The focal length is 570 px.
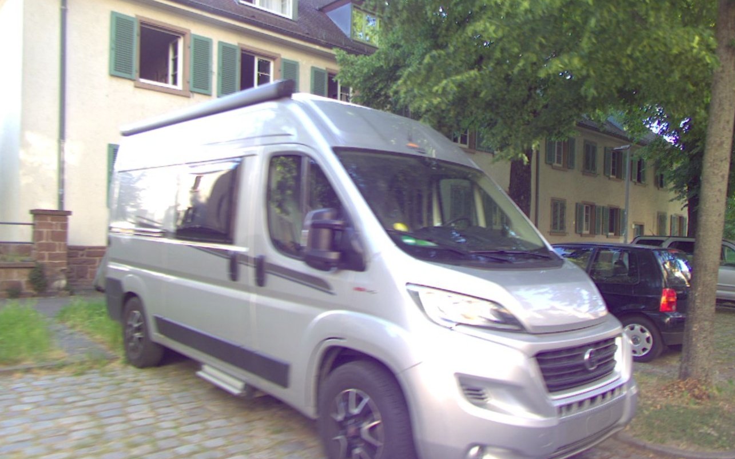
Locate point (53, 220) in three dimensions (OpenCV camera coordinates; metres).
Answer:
(-5.75, -0.15, 10.13)

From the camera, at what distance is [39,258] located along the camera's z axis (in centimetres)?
997

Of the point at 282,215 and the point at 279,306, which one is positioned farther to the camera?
the point at 282,215

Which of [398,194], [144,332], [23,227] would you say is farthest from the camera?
[23,227]

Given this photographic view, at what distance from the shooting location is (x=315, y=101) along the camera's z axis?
13.5 feet

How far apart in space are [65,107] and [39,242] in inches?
125

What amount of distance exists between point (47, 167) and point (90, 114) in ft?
4.72

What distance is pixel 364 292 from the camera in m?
3.24

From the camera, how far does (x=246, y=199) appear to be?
4197 millimetres

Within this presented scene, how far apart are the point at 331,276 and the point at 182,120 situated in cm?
267

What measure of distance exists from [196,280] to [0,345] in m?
2.35

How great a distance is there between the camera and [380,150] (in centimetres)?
392

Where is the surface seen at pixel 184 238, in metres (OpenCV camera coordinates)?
(-1.61, 0.08, 4.92)

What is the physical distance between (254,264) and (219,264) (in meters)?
0.51

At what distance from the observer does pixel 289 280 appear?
12.3 feet

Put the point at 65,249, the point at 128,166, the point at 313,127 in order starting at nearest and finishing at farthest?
the point at 313,127, the point at 128,166, the point at 65,249

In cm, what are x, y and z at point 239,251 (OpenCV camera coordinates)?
(-96, 16, 418)

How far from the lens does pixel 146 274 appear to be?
549 cm

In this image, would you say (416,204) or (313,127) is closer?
(313,127)

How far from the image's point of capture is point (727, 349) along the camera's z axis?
323 inches

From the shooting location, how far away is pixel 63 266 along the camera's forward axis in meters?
11.5

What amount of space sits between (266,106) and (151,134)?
217 centimetres
